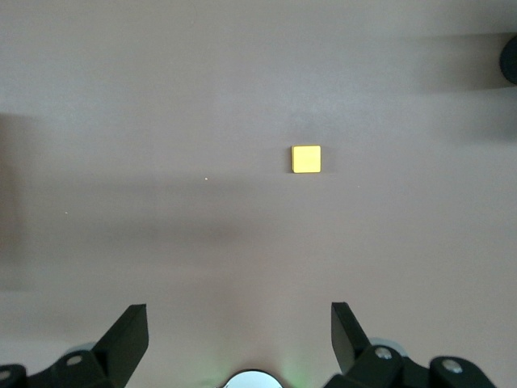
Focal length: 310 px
Input: Left or right of the claw is the block? Answer in JSON.
Output: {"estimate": "right"}
Input: How much up or down, in gripper terms, separates the jaws' aim from the block (centimetres)? Answer in JSON. Count up as positive.
Output: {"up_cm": 7.7}
Input: tcp to the block along the approach axis, how far
Give it in centimetres. Answer in JSON.
Output: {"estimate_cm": 43.1}
